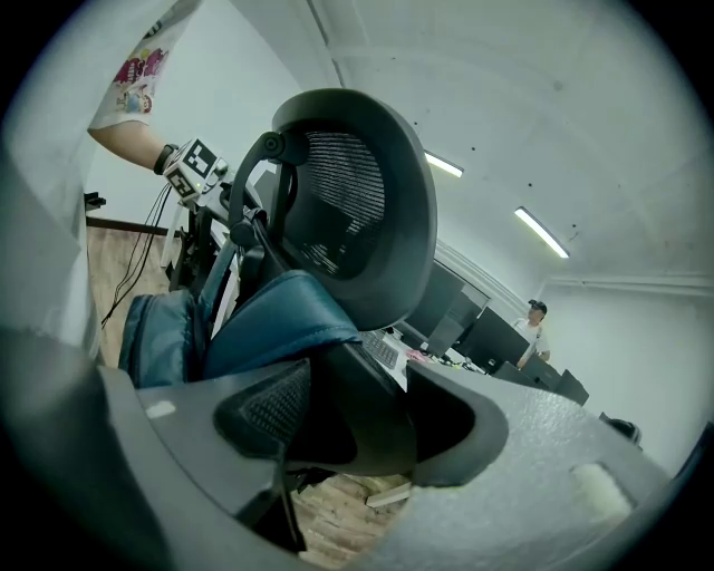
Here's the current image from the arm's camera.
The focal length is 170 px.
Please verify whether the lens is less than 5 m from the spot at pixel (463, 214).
yes
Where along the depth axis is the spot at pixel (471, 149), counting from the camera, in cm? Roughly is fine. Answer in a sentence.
The camera sees the spot at pixel (471, 149) at a depth of 187 cm.
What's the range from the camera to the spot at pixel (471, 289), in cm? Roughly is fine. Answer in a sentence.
Along the camera's viewing axis, the spot at pixel (471, 289) is 303 cm out.
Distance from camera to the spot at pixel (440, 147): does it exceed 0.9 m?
yes
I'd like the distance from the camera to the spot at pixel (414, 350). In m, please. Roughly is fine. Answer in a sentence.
The distance between the lens and the spot at pixel (414, 350) is 0.81 m.
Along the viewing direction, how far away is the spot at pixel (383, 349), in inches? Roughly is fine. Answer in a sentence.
Along the camera's viewing axis, the spot at pixel (383, 349) is 25 in out.
